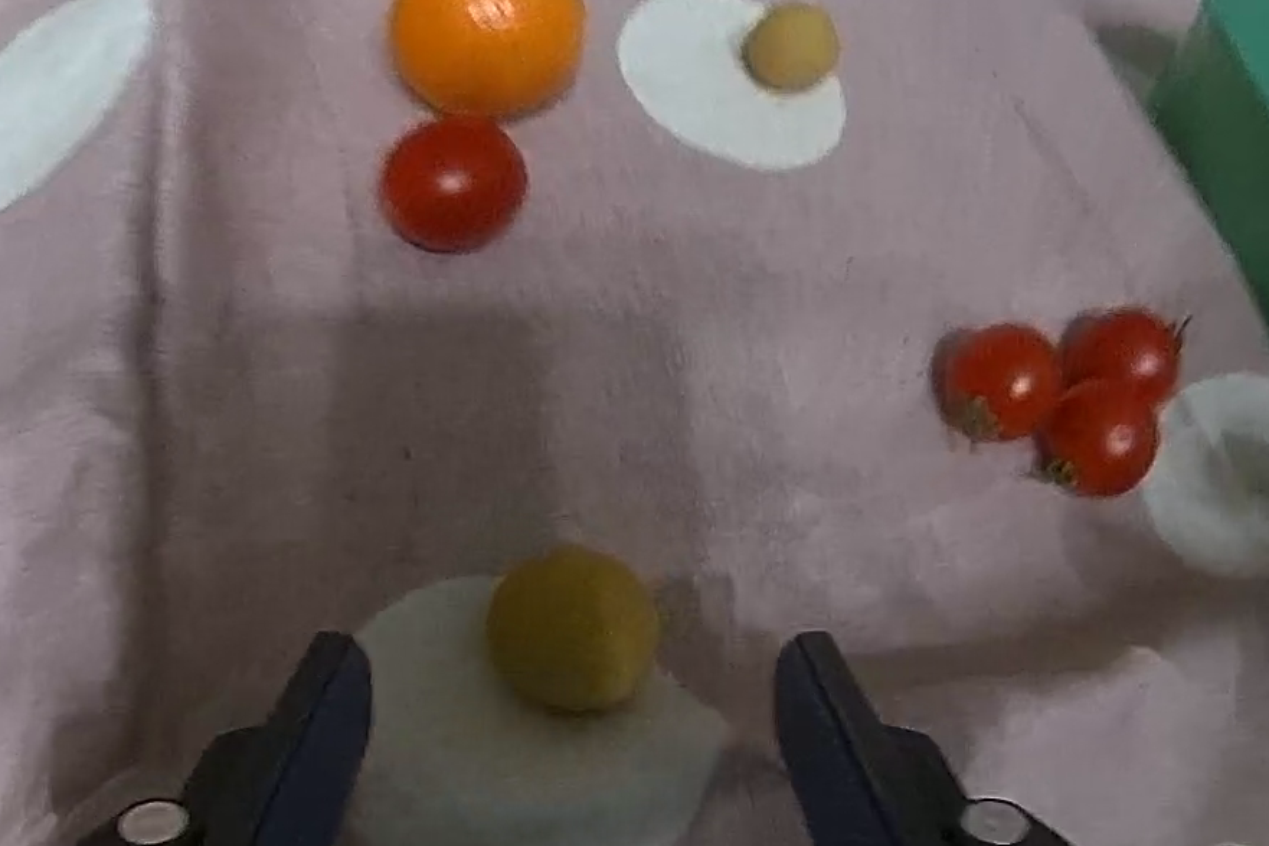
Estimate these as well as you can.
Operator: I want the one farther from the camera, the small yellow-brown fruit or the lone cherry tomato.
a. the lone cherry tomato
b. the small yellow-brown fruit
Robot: a
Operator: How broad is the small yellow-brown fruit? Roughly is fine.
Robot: 1 inch.
